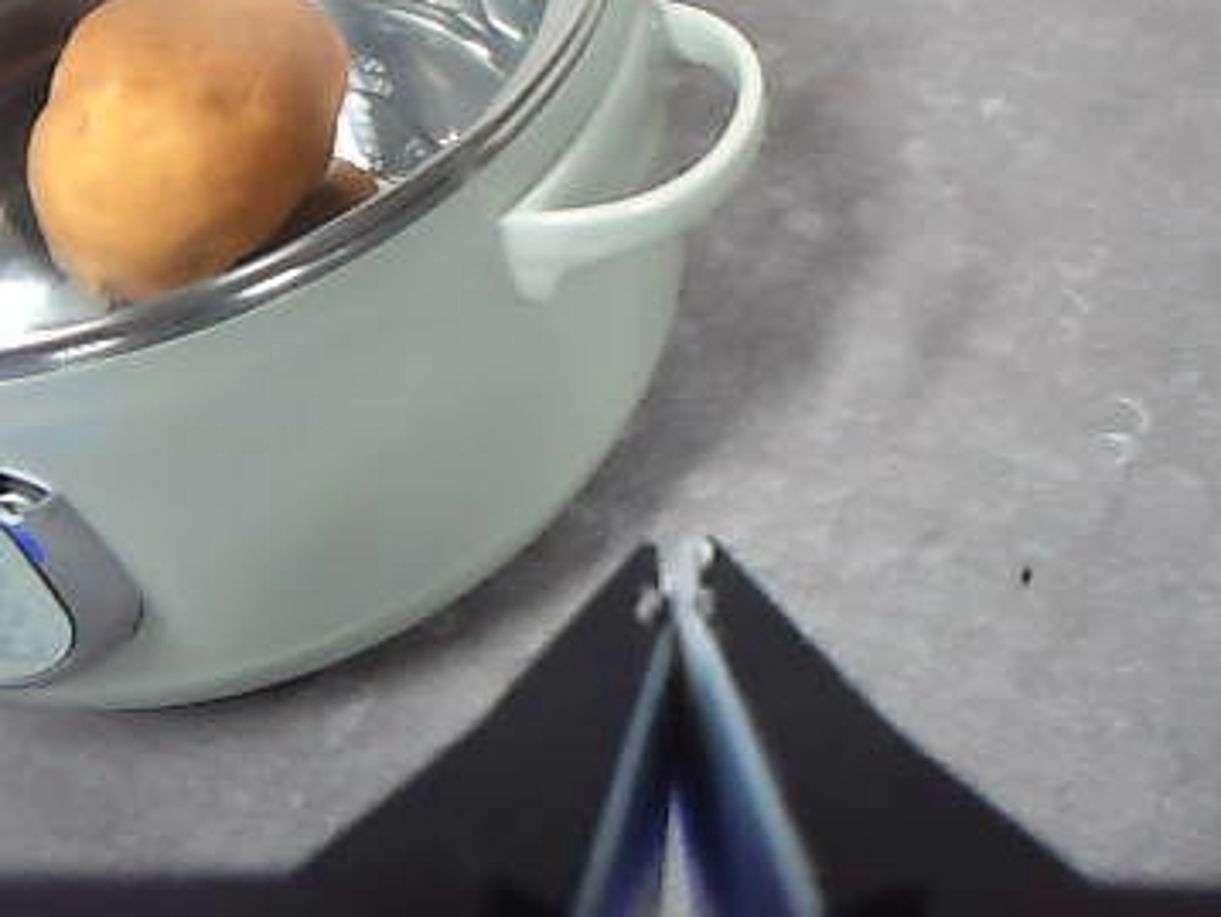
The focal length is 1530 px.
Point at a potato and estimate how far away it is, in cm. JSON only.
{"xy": [185, 127], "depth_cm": 34.9}
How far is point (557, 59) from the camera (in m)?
0.302
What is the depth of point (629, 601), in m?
0.114
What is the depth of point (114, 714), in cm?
36.6
